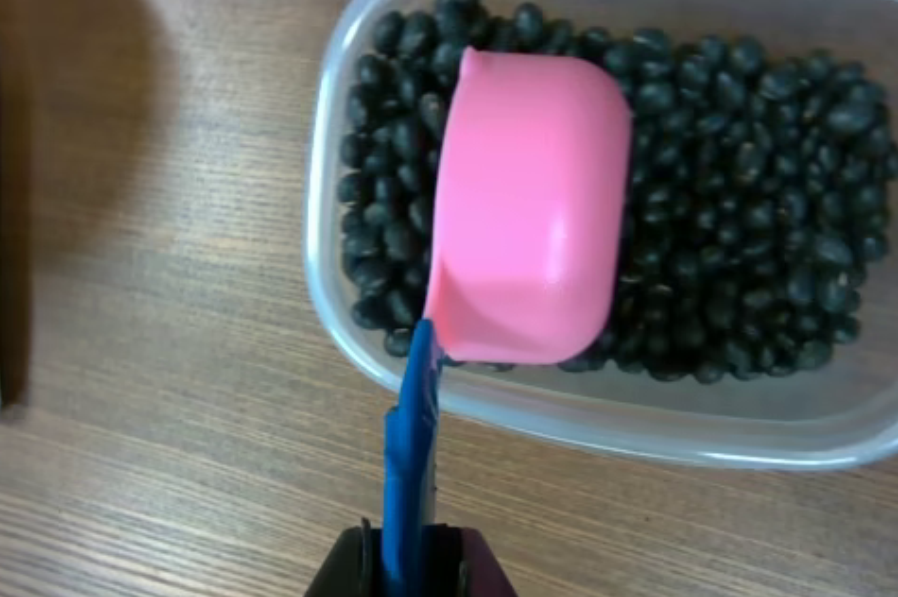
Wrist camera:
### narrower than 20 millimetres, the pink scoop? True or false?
false

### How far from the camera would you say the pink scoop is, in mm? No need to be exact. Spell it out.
one hundred twenty-seven millimetres

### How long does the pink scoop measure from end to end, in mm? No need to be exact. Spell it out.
sixty-six millimetres

